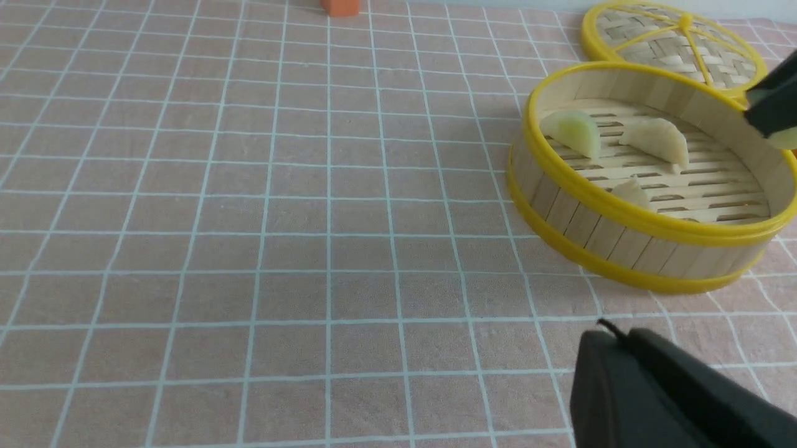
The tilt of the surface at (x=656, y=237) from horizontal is 87°.
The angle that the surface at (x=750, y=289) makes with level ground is 0°.
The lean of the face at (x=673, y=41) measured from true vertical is 80°.
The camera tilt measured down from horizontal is 46°.
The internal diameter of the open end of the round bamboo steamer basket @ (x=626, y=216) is 0.210 m.
